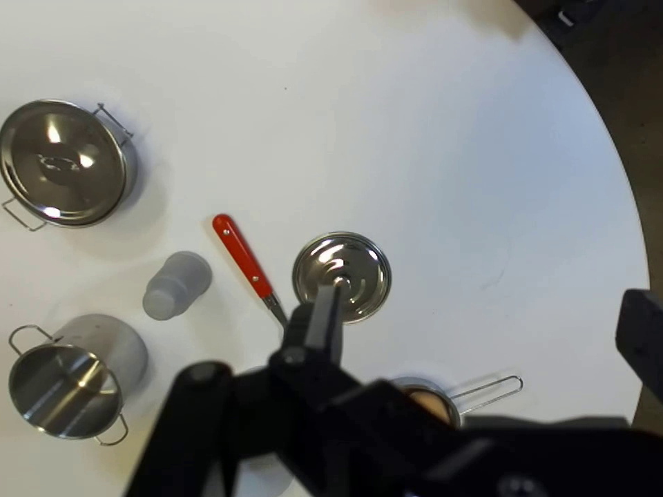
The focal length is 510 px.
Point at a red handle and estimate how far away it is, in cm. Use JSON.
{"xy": [224, 225], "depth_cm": 46.3}
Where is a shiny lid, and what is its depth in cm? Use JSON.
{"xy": [341, 259], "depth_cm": 47.2}
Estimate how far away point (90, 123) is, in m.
0.406
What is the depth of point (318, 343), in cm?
12.3
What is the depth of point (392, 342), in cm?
50.8
